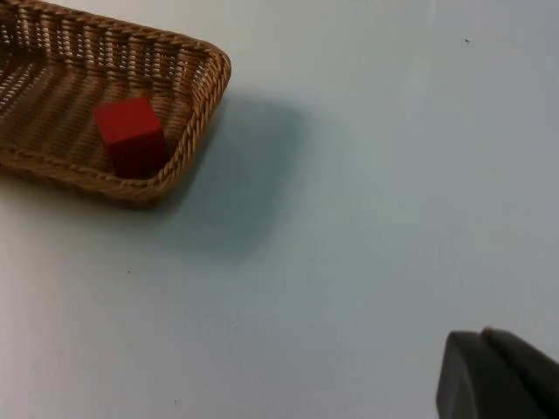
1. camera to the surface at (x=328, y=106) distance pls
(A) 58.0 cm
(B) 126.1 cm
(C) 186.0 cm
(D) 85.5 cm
A
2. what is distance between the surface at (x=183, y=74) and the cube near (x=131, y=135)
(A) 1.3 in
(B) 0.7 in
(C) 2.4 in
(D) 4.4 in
D
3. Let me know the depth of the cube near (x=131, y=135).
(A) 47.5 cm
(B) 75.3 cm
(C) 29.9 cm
A
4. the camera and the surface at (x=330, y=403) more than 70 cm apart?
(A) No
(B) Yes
A
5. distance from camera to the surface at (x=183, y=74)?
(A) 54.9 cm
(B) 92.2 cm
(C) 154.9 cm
A
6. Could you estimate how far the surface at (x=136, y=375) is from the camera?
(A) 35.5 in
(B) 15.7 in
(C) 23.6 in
B
